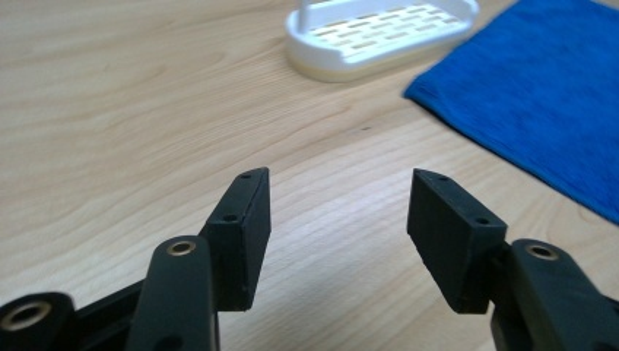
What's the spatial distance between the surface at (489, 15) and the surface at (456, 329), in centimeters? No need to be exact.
approximately 32 cm
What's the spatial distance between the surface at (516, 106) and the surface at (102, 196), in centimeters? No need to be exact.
approximately 26 cm
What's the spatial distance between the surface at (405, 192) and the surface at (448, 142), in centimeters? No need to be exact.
approximately 5 cm
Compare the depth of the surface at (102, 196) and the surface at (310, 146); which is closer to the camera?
the surface at (102, 196)
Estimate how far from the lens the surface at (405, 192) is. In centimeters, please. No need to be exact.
approximately 17 cm
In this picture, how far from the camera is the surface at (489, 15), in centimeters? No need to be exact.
approximately 32 cm
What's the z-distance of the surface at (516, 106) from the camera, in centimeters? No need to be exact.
approximately 22 cm
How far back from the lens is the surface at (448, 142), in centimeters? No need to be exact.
approximately 20 cm
